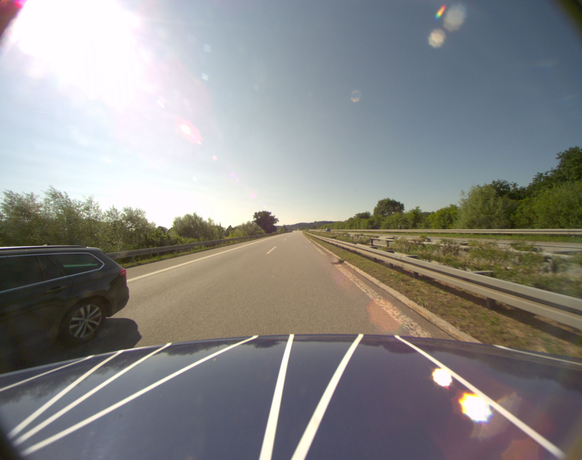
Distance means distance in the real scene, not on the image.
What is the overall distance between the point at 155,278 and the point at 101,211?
12515mm

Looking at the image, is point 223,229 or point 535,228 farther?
point 223,229

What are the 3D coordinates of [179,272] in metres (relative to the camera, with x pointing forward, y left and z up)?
(8.67, 4.80, -1.72)

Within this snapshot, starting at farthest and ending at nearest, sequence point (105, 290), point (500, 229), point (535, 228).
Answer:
point (500, 229), point (535, 228), point (105, 290)

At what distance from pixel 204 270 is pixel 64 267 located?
614 centimetres

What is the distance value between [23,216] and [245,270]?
44.6ft

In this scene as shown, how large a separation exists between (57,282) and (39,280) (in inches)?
7.3

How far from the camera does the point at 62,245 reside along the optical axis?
12.0m

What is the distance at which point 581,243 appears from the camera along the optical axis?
1089 cm

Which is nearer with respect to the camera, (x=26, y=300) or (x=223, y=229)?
(x=26, y=300)

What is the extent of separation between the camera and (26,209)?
11641 millimetres

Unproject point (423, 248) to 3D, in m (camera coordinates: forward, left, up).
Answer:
(6.50, -4.18, -0.50)

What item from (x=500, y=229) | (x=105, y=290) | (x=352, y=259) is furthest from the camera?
(x=500, y=229)

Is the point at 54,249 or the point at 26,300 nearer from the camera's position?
the point at 26,300

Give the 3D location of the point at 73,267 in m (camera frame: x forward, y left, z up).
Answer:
(3.02, 3.23, -0.52)

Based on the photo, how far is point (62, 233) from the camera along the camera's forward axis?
12318 mm

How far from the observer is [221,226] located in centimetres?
3795

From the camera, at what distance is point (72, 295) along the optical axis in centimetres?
281

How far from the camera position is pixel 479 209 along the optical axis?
19.5 metres

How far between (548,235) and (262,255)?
1802 centimetres

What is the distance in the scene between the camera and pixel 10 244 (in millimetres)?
10916

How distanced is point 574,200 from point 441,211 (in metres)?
14.6

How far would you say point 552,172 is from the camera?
27537mm
